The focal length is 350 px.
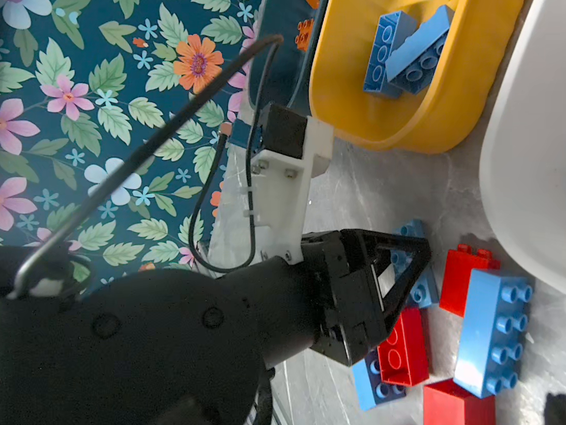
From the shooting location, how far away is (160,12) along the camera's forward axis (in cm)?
73.5

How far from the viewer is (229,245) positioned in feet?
2.292

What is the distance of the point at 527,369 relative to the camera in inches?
6.88

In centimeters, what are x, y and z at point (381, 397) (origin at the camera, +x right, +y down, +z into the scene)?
(7.5, 13.1, 25.2)

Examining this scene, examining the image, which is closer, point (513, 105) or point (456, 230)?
point (513, 105)

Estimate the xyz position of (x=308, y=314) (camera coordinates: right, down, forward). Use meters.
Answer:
(0.016, 0.054, 0.200)

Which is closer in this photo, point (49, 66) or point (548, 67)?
point (548, 67)

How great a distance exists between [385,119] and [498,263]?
0.164 m

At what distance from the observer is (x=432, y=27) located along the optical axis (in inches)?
9.14

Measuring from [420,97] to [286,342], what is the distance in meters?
0.211

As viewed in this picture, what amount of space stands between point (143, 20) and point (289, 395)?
67.6 centimetres

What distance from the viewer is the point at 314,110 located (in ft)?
1.024

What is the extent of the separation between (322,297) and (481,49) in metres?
0.168

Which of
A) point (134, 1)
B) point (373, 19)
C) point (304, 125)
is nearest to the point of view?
point (304, 125)

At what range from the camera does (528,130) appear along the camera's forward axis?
0.147 m

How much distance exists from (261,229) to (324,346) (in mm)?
75

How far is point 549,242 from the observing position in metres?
0.139

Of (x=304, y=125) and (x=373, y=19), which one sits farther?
(x=373, y=19)

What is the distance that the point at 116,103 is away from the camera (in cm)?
76.8

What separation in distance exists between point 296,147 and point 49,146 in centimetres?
70.0

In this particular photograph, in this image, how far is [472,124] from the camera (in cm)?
21.9

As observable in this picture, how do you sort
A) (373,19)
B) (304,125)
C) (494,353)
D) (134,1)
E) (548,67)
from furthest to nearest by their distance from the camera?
1. (134,1)
2. (373,19)
3. (304,125)
4. (494,353)
5. (548,67)

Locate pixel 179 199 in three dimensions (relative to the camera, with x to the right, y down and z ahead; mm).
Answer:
(-222, -28, 870)
